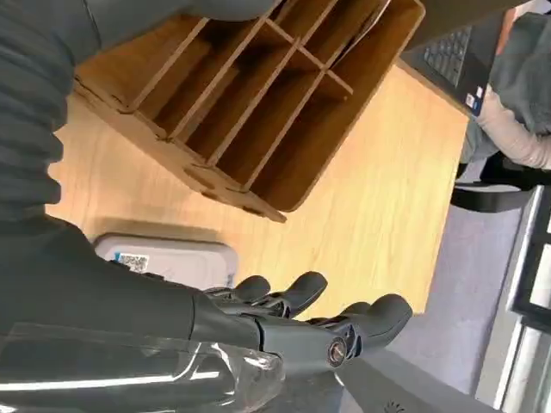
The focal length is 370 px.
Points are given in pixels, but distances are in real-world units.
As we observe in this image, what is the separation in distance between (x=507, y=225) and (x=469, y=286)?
1.715 feet

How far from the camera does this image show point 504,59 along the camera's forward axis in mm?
785

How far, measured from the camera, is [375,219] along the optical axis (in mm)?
503

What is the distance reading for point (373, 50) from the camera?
0.283 metres

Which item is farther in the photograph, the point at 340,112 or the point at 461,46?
the point at 461,46

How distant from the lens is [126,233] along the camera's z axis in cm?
30.6

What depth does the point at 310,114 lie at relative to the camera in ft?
0.931

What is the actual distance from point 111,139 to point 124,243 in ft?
0.262

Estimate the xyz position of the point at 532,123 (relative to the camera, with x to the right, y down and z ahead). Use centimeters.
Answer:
(59.3, -19.2, 82.9)

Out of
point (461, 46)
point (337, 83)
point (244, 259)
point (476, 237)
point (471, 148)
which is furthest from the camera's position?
point (476, 237)

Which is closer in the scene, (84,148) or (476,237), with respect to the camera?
(84,148)

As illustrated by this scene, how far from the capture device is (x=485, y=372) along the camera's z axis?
2.489 meters

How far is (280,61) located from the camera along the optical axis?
0.815 ft

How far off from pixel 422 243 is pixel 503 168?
0.596 metres

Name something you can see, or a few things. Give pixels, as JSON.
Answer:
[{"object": "small code label", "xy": [133, 262]}]

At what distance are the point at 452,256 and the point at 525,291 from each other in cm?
97.0

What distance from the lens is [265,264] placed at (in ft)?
1.307

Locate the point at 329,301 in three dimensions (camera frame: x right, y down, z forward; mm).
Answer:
(68, 120, 468)
